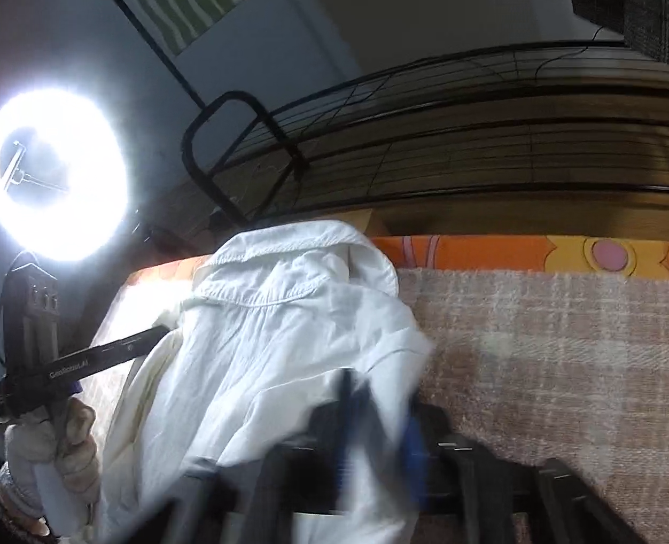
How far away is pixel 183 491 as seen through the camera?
0.062 meters

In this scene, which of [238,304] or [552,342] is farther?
[238,304]

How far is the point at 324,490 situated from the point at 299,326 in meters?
0.093

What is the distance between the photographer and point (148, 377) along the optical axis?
20.3 cm

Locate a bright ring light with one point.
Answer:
[53,172]

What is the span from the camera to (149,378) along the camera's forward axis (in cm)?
20.3

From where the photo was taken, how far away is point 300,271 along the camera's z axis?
0.168 meters

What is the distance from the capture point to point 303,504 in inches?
2.57

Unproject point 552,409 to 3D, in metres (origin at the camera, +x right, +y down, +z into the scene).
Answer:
(0.068, 0.043, 0.082)

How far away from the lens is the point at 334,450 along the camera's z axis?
0.252ft

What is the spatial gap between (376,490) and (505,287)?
0.085 metres

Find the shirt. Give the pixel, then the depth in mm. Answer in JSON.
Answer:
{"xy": [272, 349], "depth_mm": 159}

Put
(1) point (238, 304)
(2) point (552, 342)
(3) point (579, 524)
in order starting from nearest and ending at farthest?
(3) point (579, 524)
(2) point (552, 342)
(1) point (238, 304)

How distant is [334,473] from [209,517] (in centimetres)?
3.3

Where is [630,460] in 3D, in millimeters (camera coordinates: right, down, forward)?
(87, 56, 57)

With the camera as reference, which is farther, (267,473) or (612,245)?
(612,245)

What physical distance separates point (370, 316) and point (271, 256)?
8.1 cm

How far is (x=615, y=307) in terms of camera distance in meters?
0.085

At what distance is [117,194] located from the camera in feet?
1.276
